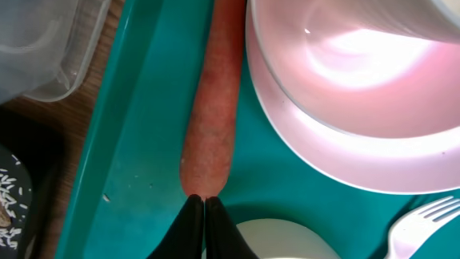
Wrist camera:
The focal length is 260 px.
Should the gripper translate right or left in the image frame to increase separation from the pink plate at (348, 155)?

Left

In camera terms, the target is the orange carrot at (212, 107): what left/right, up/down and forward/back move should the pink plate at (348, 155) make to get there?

Left 8.3 cm, up 2.8 cm, back 2.0 cm

